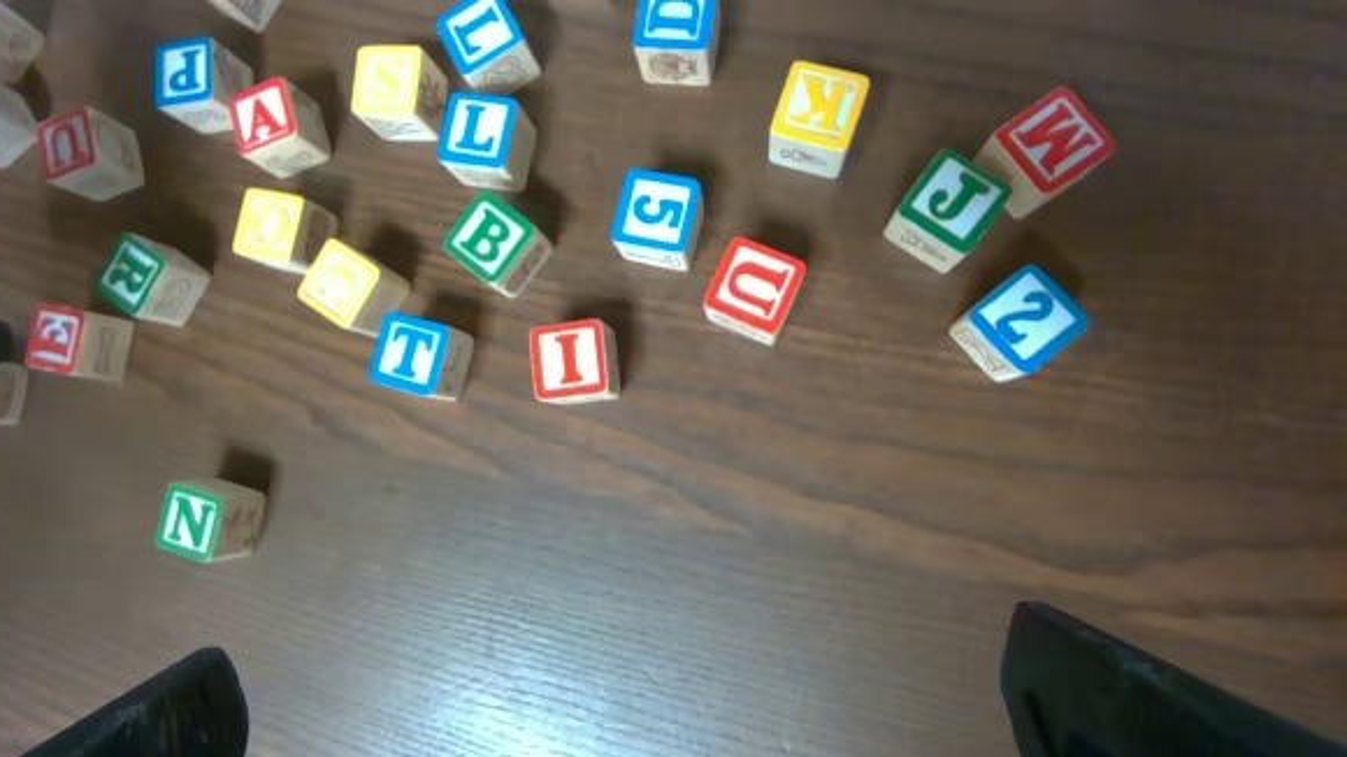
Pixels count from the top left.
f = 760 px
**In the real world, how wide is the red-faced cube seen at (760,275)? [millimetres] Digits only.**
31

